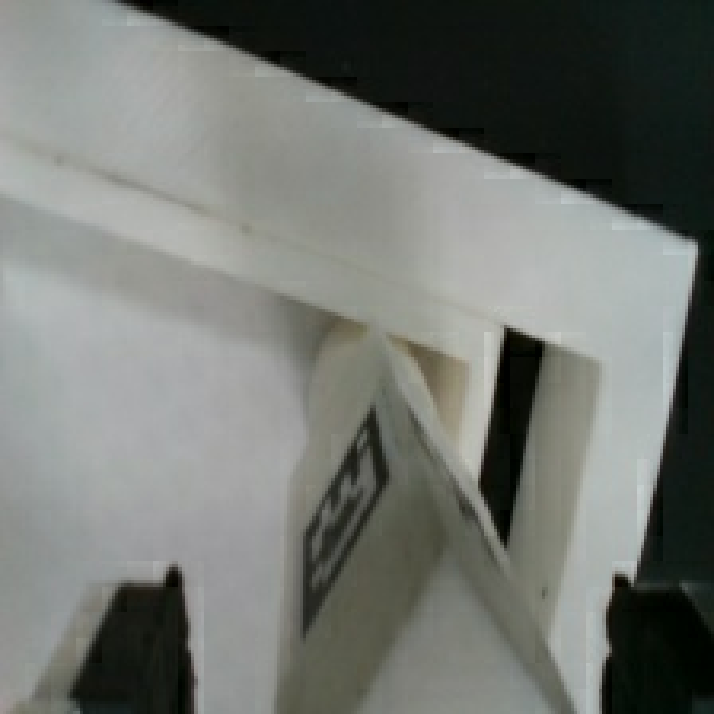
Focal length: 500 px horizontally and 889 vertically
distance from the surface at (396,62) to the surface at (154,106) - 64 millimeters.
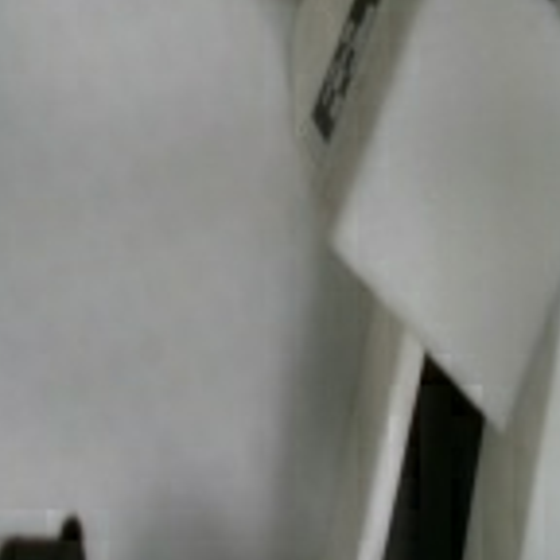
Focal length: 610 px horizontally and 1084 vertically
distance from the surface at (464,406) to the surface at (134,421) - 100 millimeters.
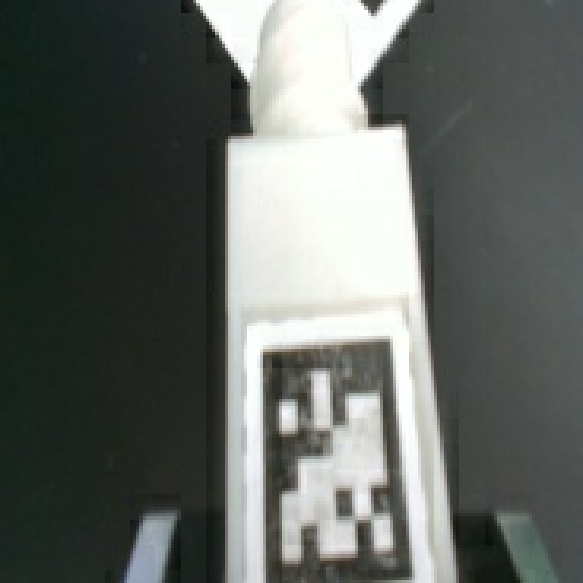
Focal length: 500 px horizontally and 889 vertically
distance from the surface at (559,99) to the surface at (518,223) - 38 millimeters.
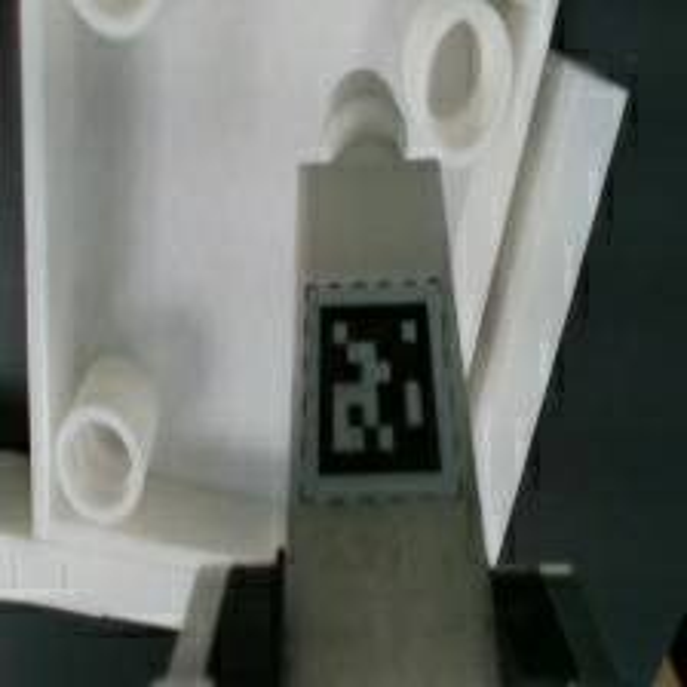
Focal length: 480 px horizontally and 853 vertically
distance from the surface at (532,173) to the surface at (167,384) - 160 millimeters.
